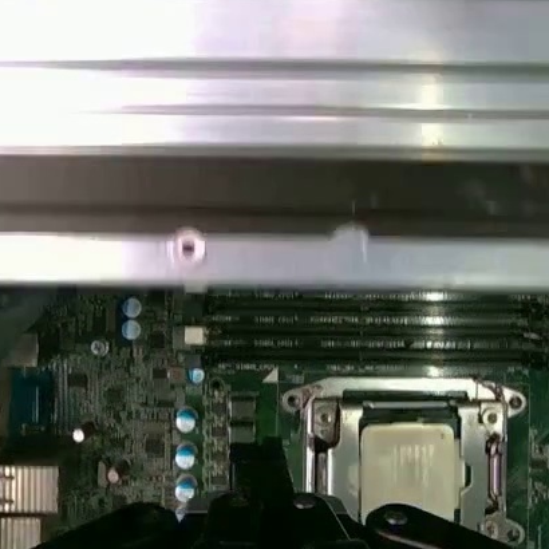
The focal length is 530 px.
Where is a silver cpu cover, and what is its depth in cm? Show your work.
Pixel: (418, 442)
Edges: (303, 458), (503, 460)
Size in the image = √((503 - 303)² + (460 - 458)²) = 200 px
Actual size ≈ 8.3 cm
Distance from the camera = focal length · actual size / size in the image = 530 · 8.3 / 200 = 22.0 cm
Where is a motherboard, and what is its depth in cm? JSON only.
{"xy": [494, 413], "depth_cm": 21.7}
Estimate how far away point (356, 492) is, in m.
0.216
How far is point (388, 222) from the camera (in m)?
0.075
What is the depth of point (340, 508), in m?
0.117
